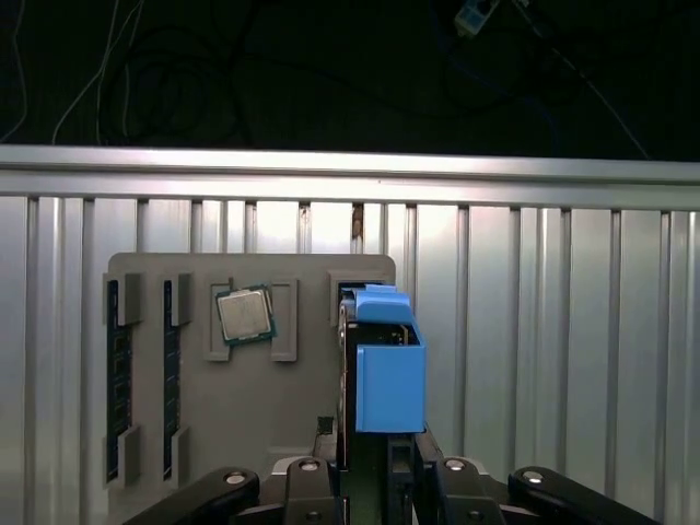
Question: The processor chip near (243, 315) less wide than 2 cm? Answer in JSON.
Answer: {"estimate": false}

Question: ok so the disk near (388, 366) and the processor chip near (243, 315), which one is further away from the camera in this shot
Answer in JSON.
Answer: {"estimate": "processor chip"}

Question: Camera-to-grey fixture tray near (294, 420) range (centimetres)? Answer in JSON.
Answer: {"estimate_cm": 31.4}

